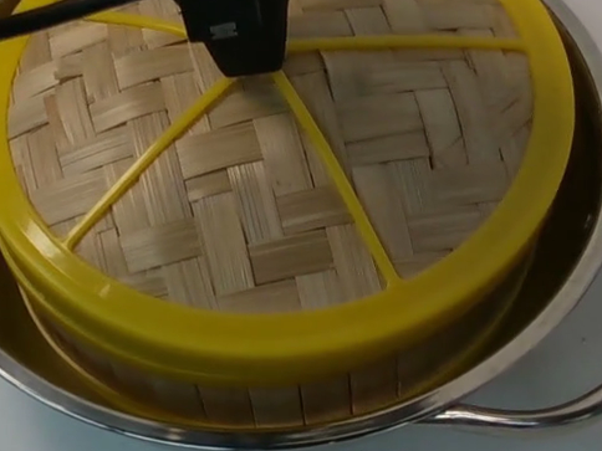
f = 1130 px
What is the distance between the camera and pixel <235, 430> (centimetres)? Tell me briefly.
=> The camera is 39.7 cm from pixel <235, 430>.
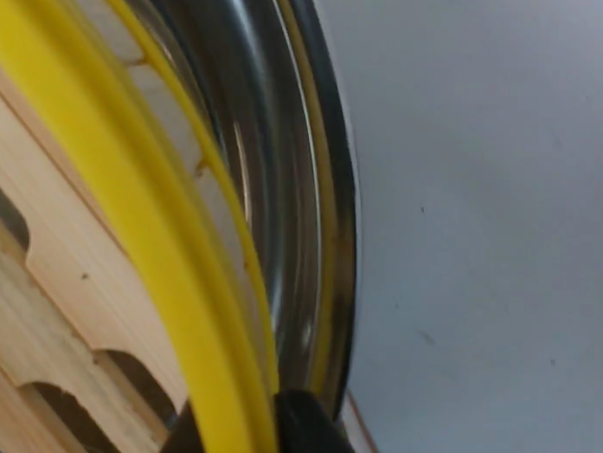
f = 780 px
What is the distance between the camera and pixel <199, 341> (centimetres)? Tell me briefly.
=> The camera is 7.3 cm from pixel <199, 341>.
